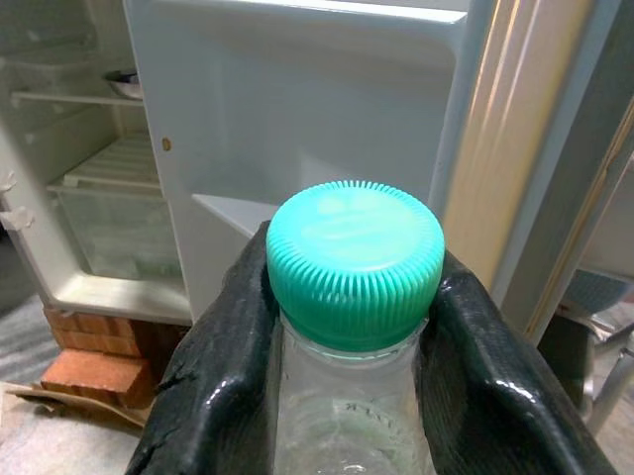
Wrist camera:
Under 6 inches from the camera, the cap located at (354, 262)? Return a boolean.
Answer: true
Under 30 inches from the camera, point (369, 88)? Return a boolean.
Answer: true
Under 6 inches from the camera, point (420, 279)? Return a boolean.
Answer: true
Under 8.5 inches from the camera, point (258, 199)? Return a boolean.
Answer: false
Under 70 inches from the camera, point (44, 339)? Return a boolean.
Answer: true
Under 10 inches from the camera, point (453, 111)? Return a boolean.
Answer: true
